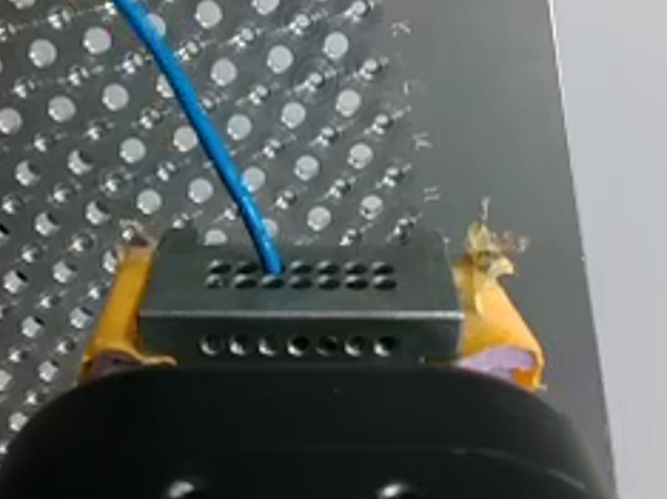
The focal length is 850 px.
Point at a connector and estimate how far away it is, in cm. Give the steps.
Pixel: (295, 320)
Edge pixels: (146, 296), (460, 299)
Apparent span = sqrt((460 - 146)^2 + (299 - 296)^2) = 314 px
Actual span: about 4.3 cm
Depth = focal length * actual span / apparent span = 850 * 4.3 / 314 = 11.6 cm
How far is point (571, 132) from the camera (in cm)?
31.7
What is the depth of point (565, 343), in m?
0.330
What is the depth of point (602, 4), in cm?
30.4
